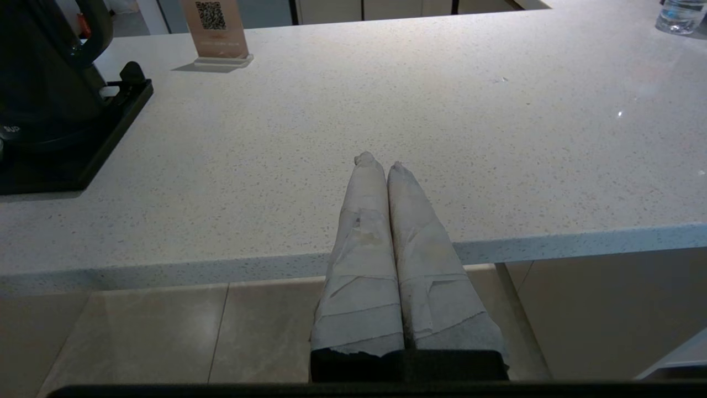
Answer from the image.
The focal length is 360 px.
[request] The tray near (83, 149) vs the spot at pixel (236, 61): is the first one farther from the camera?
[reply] No.
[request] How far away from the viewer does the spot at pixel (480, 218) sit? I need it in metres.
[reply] The camera sees the spot at pixel (480, 218) at a depth of 0.341 m.
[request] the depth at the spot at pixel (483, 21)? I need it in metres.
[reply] In this image, the depth of the spot at pixel (483, 21) is roughly 0.698 m.
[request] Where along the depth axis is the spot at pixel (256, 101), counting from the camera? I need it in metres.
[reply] The camera sees the spot at pixel (256, 101) at a depth of 0.519 m.
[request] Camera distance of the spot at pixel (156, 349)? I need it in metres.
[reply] The camera is separated from the spot at pixel (156, 349) by 1.206 m.
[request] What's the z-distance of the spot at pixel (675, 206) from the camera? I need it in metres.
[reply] The camera is separated from the spot at pixel (675, 206) by 0.345 m.
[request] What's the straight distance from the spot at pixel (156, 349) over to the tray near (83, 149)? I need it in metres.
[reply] The actual distance between the spot at pixel (156, 349) and the tray near (83, 149) is close to 1.018 m.
